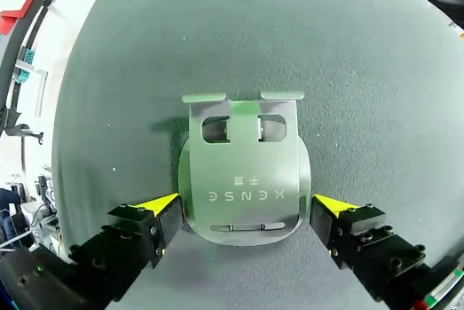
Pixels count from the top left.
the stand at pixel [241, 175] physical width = 0.082 meters.
